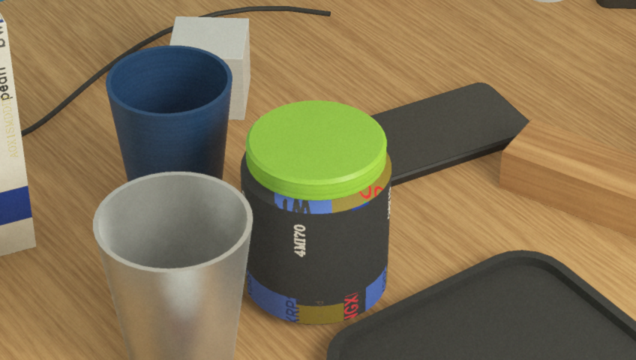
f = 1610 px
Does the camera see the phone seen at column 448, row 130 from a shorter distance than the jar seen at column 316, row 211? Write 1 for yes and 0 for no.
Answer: 0
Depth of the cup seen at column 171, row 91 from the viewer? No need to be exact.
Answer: about 41 inches
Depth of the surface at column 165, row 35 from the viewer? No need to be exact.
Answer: about 48 inches
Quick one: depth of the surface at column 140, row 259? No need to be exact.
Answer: about 37 inches
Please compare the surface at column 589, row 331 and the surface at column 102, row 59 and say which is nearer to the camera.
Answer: the surface at column 589, row 331
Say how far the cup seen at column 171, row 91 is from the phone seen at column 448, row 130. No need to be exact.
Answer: about 8 inches
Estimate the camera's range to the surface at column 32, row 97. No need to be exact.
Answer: about 46 inches
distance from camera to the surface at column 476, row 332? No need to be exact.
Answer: about 38 inches
